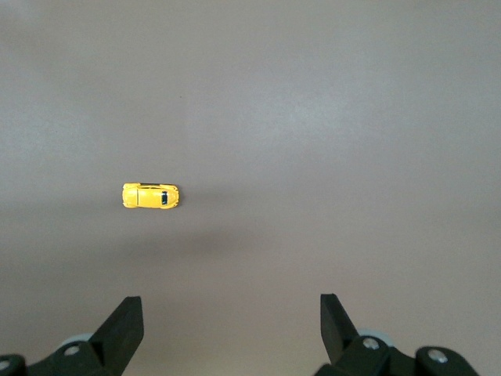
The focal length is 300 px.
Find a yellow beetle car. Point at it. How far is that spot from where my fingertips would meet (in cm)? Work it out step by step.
Where the fingertips would meet: at (232, 299), depth ≈ 16.4 cm
Yellow beetle car: at (138, 195), depth ≈ 55.3 cm
Forward = object depth - fingertip depth = 55.3 - 16.4 = 38.9 cm
Right of the fingertips ≈ -19.8 cm
Down from the fingertips ≈ -4.8 cm
Total distance = √(forward² + right² + down²) = √(38.9² + (-19.8)² + (-4.8)²) = 43.9 cm
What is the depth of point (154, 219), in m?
0.588
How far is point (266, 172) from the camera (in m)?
0.576
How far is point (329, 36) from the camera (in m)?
0.543
